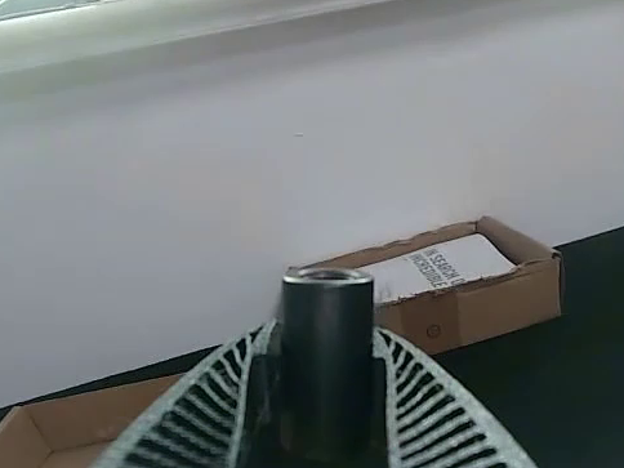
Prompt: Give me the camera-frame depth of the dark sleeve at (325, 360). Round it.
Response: 12 centimeters

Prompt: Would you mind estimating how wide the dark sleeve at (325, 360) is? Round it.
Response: 2 centimeters

